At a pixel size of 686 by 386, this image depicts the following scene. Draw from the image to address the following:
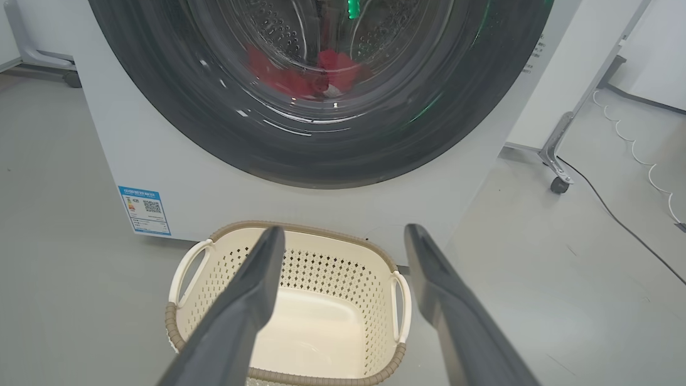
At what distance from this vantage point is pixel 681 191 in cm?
131.0

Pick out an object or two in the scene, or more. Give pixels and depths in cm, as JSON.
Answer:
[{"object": "washing machine", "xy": [221, 199], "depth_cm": 49.0}]

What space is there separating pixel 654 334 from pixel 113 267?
3.621ft

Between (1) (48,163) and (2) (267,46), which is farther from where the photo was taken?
(1) (48,163)

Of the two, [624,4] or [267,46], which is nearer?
[267,46]

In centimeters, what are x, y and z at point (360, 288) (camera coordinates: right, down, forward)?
(2.8, 15.1, 48.4)

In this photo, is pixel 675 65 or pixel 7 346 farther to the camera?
pixel 675 65

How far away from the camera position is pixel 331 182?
0.43 metres

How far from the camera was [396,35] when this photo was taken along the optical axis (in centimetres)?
40.3

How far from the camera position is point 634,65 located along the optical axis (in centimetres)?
228.9

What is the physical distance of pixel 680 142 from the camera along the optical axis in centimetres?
183.3

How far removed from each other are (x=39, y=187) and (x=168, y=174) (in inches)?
11.48

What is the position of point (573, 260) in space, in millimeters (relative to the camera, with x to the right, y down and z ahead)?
(596, 174, 782)

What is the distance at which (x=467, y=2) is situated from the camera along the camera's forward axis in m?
0.32

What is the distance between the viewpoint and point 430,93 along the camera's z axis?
15.04 inches

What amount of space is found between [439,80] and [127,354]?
21.00 inches

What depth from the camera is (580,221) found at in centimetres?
92.6

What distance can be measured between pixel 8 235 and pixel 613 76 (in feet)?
11.32
